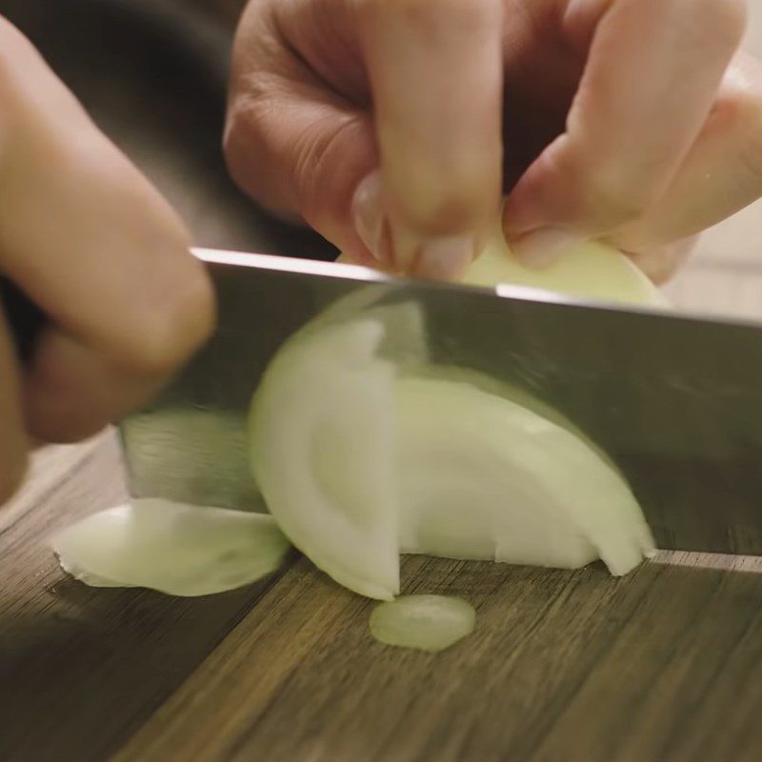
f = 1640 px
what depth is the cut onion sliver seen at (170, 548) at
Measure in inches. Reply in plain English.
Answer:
Somewhere near 8.5 in.
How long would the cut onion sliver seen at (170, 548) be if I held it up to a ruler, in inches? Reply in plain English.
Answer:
About 1.2 in, I think.
